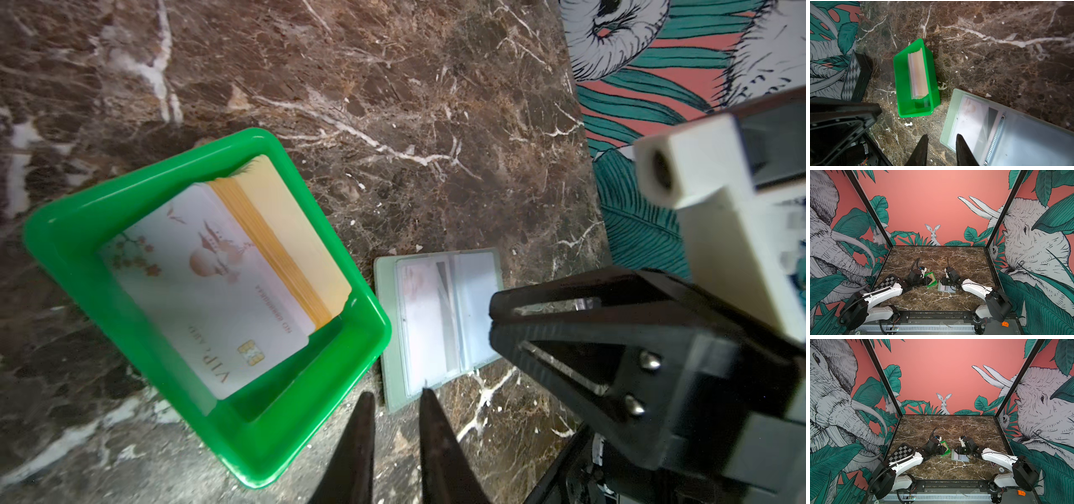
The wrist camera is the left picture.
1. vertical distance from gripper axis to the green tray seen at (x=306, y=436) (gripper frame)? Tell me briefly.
Around 50 mm down, I think.
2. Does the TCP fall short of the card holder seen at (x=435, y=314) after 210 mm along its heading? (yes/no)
no
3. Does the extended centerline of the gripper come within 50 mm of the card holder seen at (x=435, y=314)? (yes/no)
no
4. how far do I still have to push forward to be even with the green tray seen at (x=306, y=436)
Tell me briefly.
Something like 21 mm.
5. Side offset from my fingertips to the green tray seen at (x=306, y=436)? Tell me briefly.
41 mm to the left.
